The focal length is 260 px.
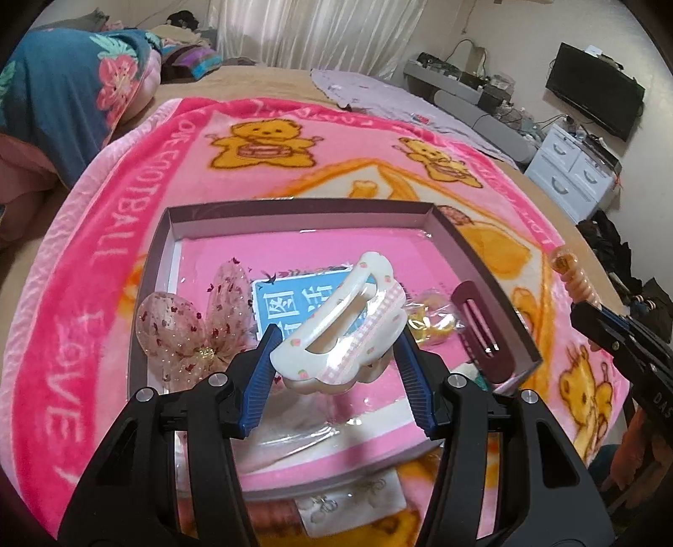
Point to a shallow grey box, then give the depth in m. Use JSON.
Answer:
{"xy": [295, 211], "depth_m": 0.249}

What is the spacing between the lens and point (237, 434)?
6.0 centimetres

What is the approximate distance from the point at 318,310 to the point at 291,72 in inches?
55.79

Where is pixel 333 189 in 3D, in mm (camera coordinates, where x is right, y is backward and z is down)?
(-2, -331, -103)

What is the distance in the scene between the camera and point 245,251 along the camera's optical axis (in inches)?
9.03

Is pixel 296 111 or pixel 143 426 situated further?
pixel 296 111

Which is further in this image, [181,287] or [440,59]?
[440,59]

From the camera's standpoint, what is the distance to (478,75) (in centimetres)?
167.4

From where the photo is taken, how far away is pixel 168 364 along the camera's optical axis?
0.401ft

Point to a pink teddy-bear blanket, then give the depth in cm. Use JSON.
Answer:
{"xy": [126, 253], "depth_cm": 19.6}

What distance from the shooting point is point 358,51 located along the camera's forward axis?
1.913m

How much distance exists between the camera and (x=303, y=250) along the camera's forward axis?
0.246 meters

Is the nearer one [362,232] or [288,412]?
[288,412]

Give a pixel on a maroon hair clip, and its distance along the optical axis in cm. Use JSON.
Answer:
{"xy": [480, 328], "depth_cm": 20.4}

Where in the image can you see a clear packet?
(433, 324)

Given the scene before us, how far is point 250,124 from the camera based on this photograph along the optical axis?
1.409 ft

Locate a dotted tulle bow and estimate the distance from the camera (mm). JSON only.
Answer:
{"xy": [198, 324], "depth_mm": 142}

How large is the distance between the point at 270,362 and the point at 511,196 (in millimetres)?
664

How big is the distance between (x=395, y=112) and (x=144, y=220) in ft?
2.515

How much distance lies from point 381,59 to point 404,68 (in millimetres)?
322

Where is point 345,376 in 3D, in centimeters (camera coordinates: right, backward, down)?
(0.4, -9.1, 4.0)

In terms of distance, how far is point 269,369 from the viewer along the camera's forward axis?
0.095 metres
